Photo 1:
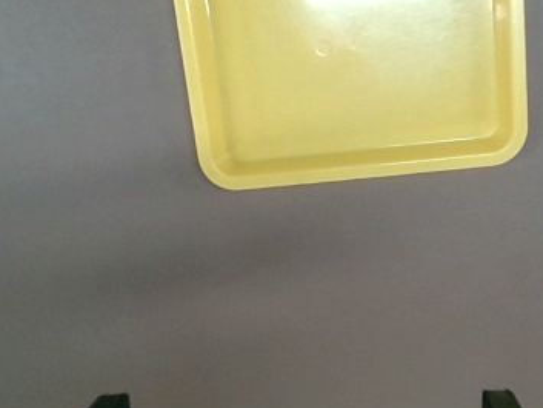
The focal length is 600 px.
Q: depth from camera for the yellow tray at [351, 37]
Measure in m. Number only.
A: 0.589
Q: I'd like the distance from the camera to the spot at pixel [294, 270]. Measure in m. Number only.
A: 0.661
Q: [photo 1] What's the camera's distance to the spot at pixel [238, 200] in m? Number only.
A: 0.648
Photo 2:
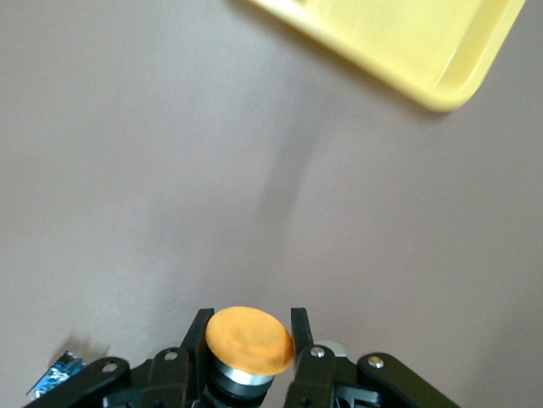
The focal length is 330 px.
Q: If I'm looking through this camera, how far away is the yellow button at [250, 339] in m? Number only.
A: 0.129
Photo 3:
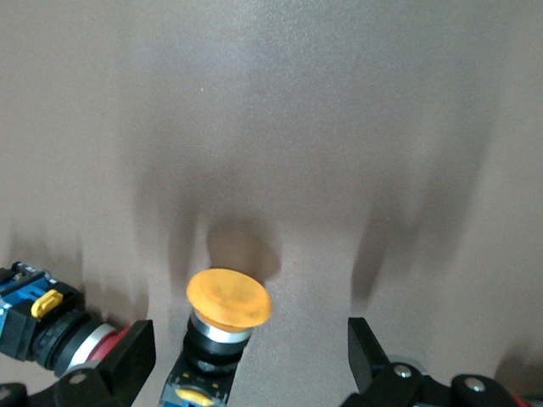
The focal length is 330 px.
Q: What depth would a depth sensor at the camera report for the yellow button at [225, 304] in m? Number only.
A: 0.133
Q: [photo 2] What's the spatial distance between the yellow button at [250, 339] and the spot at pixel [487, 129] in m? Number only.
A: 0.340
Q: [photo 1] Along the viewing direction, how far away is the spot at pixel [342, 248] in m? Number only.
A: 0.647
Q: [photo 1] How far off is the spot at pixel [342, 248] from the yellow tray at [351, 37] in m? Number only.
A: 0.223
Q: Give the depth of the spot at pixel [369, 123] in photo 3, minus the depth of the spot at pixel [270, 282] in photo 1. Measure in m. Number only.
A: -0.527
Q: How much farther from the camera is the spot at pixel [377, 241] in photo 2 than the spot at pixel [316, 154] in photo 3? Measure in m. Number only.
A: 0.195
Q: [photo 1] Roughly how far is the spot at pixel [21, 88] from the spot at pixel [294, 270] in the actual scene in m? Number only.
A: 0.342
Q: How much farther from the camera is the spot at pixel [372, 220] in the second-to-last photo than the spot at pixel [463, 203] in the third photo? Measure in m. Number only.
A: 0.191
